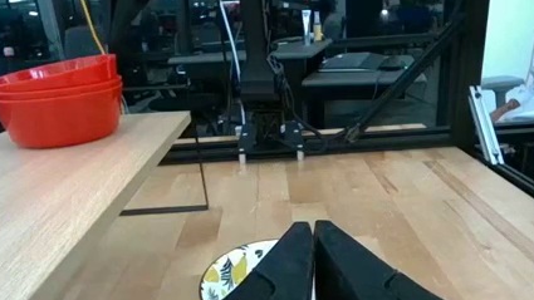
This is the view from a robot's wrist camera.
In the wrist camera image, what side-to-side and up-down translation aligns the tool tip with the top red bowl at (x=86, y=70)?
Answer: left: 18.5 cm, then up: 1.4 cm
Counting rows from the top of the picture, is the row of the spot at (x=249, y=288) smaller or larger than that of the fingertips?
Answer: larger
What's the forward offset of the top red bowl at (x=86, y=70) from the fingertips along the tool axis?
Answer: 28.4 cm
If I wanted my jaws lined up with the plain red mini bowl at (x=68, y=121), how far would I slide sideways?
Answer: left: 19.8 cm
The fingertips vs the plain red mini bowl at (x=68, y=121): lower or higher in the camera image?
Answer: lower
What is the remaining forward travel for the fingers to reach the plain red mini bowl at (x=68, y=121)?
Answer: 26.3 cm
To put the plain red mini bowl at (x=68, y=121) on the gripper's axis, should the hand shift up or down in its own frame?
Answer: down
